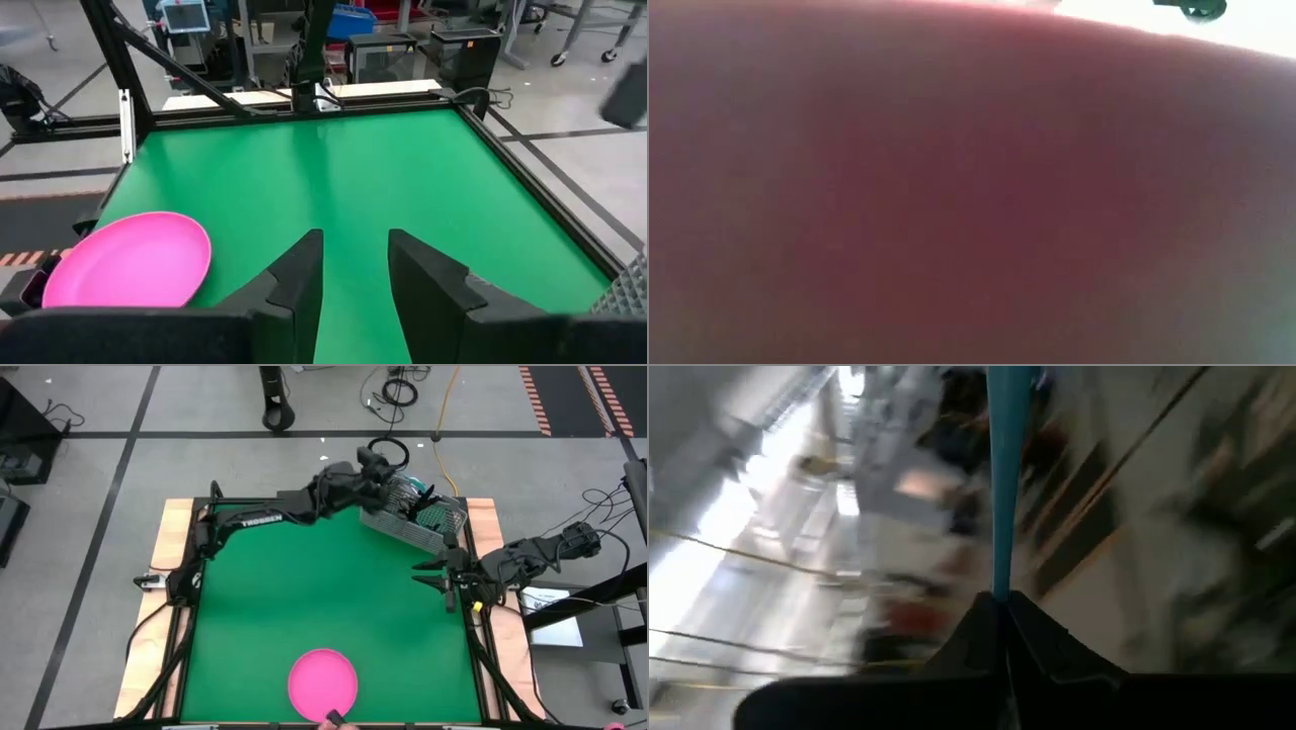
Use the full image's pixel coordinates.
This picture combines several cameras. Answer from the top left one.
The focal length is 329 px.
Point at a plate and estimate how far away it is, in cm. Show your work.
Position in the image: (131, 258)
Edge pixels: (60, 260), (210, 259)
Size in pixels = √((210 - 60)² + (260 - 259)²) = 150 px
Actual size ≈ 19.2 cm
Depth = focal length · actual size / size in pixels = 329 · 19.2 / 150 = 42.1 cm
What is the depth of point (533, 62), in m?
3.424
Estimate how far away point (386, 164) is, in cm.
63.1
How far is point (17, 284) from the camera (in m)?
0.380
